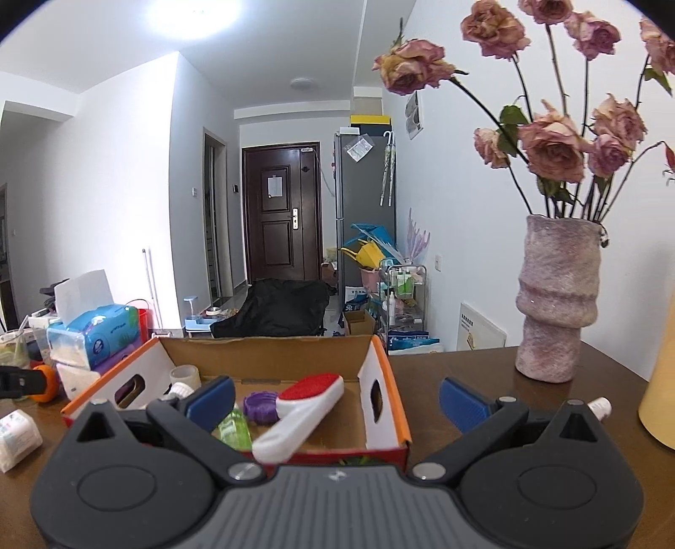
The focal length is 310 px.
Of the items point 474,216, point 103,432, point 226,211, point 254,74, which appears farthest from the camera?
point 226,211

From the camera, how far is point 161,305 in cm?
245.9

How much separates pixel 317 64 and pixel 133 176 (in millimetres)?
2143

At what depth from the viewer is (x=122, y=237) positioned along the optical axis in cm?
226.7

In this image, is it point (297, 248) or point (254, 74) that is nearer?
point (254, 74)

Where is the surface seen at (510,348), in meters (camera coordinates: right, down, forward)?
(0.312, 0.080, 0.509)

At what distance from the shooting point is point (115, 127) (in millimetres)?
1991

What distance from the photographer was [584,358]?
0.433m

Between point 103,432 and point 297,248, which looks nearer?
point 103,432

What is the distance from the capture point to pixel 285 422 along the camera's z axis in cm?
22.4

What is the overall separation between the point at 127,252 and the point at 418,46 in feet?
9.455

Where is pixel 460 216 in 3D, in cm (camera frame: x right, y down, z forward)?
(56.4, -41.4, 135.2)

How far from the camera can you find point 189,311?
8.854 ft

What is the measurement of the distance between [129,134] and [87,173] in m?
0.599

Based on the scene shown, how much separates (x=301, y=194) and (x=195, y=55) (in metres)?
2.541

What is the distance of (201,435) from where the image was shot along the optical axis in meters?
0.067

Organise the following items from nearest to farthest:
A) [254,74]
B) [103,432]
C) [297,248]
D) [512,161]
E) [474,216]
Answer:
[103,432], [512,161], [474,216], [254,74], [297,248]

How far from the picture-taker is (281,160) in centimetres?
414.3

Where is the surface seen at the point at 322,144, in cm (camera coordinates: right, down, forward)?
(-23.3, -228.7, 407.0)

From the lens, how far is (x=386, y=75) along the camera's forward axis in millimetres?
231

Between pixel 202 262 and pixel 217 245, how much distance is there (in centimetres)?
65.9

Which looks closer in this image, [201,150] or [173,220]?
[173,220]

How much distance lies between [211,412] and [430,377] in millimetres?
377
